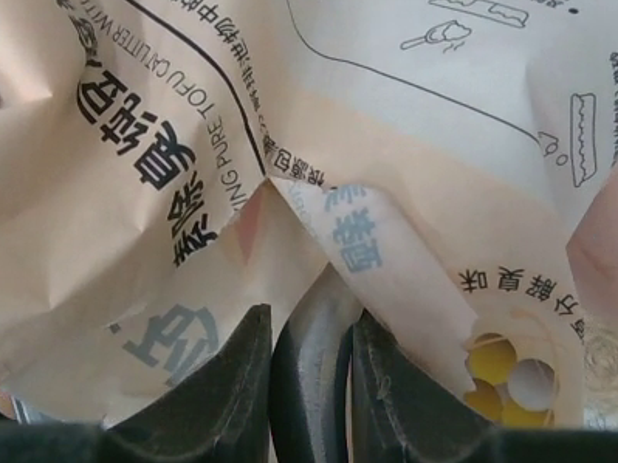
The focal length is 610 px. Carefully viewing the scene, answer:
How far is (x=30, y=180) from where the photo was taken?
4.00 inches

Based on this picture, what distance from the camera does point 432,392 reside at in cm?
9.1

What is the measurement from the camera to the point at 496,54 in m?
0.118

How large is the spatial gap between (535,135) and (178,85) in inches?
2.67

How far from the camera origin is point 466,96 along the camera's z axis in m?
0.115

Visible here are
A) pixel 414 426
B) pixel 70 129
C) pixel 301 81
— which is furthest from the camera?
pixel 301 81

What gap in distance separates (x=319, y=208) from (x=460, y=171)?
0.088 ft

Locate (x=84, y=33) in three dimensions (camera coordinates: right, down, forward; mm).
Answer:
(-42, -37, 114)

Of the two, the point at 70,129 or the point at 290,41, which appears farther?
the point at 290,41

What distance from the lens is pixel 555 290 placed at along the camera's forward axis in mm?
119

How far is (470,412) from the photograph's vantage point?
8.3 centimetres

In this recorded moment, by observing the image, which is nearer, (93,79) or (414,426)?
(414,426)

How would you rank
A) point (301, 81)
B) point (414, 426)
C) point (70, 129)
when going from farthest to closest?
point (301, 81)
point (70, 129)
point (414, 426)

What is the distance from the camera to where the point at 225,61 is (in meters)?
0.116

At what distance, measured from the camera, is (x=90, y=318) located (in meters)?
0.110

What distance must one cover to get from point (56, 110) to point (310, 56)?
0.055 m

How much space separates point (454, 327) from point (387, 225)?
0.023 meters

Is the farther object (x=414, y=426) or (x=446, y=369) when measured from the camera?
(x=446, y=369)

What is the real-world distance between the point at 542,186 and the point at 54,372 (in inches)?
4.13

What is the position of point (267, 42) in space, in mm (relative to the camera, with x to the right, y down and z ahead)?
(-8, -38, 124)

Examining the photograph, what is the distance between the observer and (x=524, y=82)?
0.378 ft

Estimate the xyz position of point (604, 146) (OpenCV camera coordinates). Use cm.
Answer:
(6.4, -1.8, 13.0)

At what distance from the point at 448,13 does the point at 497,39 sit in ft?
0.044
